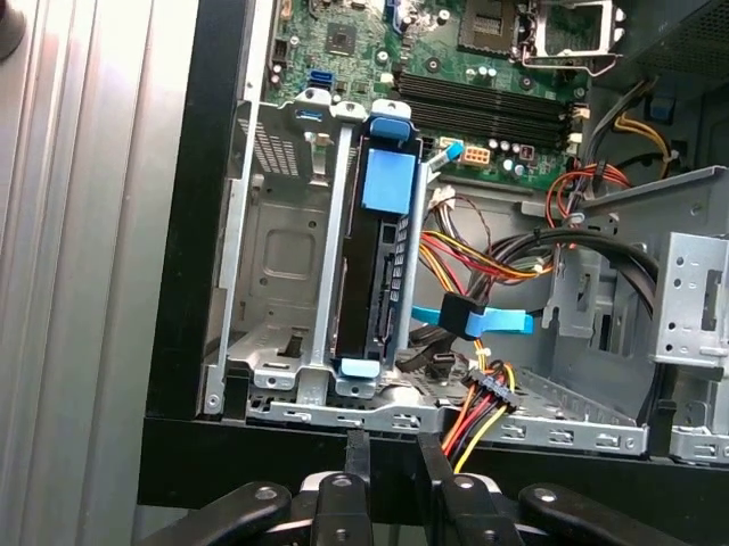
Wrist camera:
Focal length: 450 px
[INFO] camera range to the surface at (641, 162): 36.7 cm
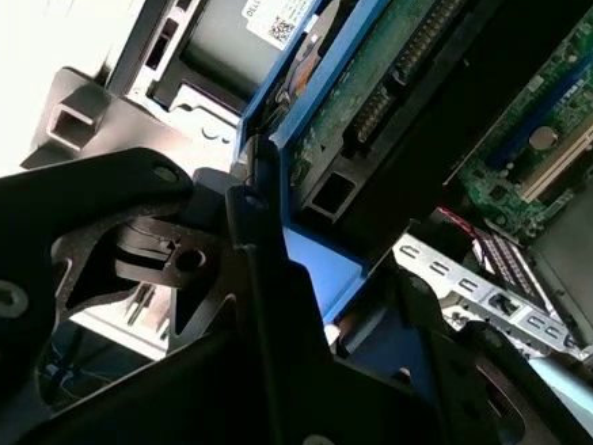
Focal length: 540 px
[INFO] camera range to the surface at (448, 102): 11.5 cm
